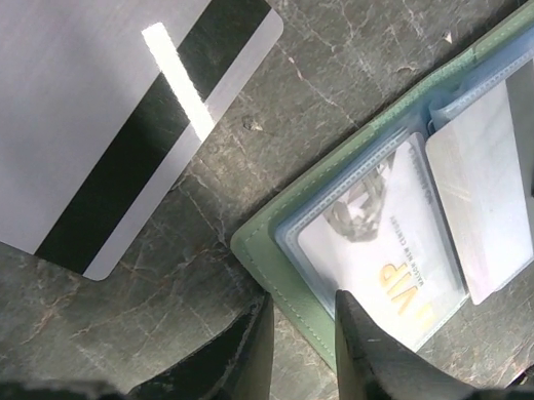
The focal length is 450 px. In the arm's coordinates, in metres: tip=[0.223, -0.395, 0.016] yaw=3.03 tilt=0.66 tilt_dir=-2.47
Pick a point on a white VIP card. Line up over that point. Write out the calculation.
White VIP card: pixel (372, 249)
Spot straight below the gripper: (299, 299)
Offset right in the picture ≈ 0.025 m
Offset up in the picture ≈ 0.015 m
Picture right, in the arm's axes = (cos(yaw), sin(yaw)) = (cos(3.03), sin(3.03)) = (-0.994, 0.111)
Picture up, in the arm's axes = (-sin(yaw), cos(yaw)) = (-0.111, -0.994)
Move = offset right × picture right + offset up × picture up = 0.025 × (-0.994, 0.111) + 0.015 × (-0.111, -0.994) = (-0.027, -0.012) m
New position = tip + move = (0.223, -0.395) + (-0.027, -0.012) = (0.196, -0.407) m
Length of the move = √((-0.027)² + (-0.012)²) = 0.030 m
Lined up to begin with (within 0.02 m)? 0.030 ≥ 0.02, so no
